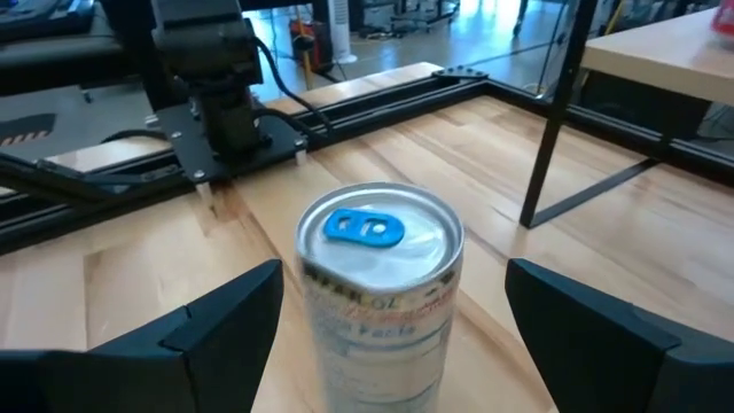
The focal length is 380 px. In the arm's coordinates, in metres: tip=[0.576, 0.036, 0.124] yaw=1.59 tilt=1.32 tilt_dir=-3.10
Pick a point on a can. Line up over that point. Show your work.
Can: at (379, 233)
Going straight down, the gripper lands at: (399, 273)
Error right in the picture ≈ -0.006 m
Error up in the picture ≈ 0.012 m
Picture right, in the arm's axes = (cos(yaw), sin(yaw)) = (cos(1.59), sin(1.59)) = (-0.019, 1.000)
Picture up, in the arm's axes = (-sin(yaw), cos(yaw)) = (-1.000, -0.019)
Move = error right × picture right + error up × picture up = -0.006 × (-0.019, 1.000) + 0.012 × (-1.000, -0.019) = (-0.012, -0.006) m
Target = tip + move = (0.576, 0.036) + (-0.012, -0.006) = (0.564, 0.030) m
Distance to move = √((-0.012)² + (-0.006)²) = 0.013 m
Lined up before the move (within 0.02 m)? 0.013 < 0.02, so yes
